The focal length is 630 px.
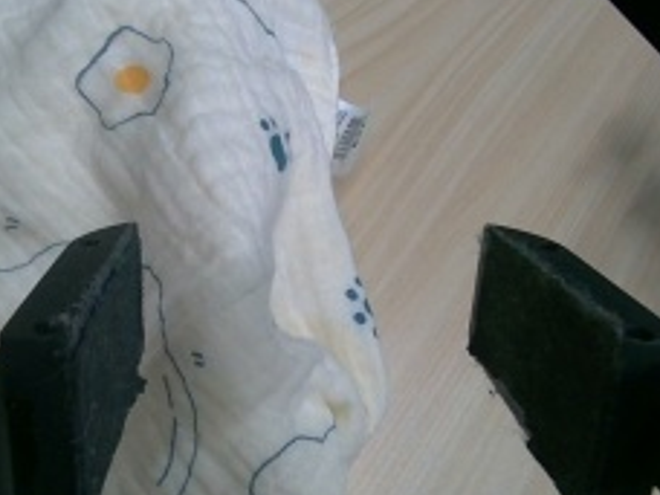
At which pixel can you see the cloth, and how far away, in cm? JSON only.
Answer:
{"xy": [175, 215], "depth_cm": 14.0}

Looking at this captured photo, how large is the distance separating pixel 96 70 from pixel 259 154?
47 millimetres

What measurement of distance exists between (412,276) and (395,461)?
65 mm

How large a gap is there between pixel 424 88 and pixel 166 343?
0.183 meters

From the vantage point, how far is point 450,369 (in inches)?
8.92

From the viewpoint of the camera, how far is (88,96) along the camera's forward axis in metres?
0.151

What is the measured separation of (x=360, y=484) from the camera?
0.194 meters

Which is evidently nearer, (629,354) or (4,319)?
(629,354)

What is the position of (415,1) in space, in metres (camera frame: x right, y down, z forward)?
(0.039, -0.114, 0.294)

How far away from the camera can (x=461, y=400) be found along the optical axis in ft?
0.735

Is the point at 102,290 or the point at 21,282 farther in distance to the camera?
the point at 21,282

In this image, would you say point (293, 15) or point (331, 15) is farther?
point (331, 15)

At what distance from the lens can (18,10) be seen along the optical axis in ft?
0.527

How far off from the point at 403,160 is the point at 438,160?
0.018 metres

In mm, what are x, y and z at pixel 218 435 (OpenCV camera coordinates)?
(-24, 39, 130)

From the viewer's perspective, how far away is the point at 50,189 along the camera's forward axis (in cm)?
15.1

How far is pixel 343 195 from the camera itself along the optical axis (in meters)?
0.231

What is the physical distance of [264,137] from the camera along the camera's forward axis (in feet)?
0.505
